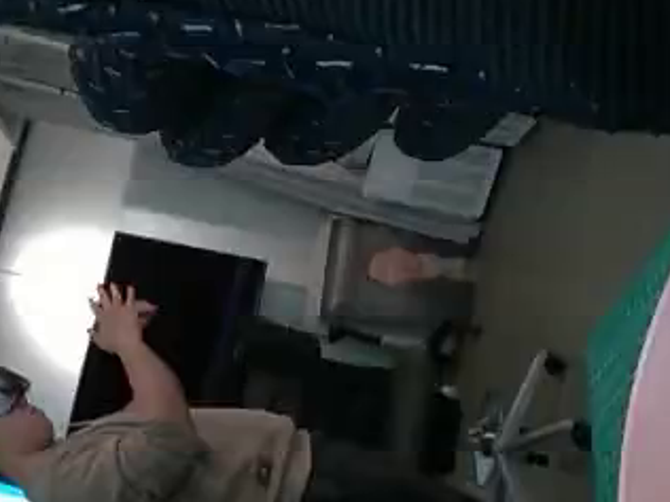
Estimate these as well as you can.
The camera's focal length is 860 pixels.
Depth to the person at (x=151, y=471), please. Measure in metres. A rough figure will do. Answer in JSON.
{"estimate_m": 1.6}

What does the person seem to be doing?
The person is holding up a hand with the fingers spread, perhaps waving or gesturing.

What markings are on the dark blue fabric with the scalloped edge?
Small, light-coloured marks

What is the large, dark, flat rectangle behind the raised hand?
A dark screen, likely a monitor or TV

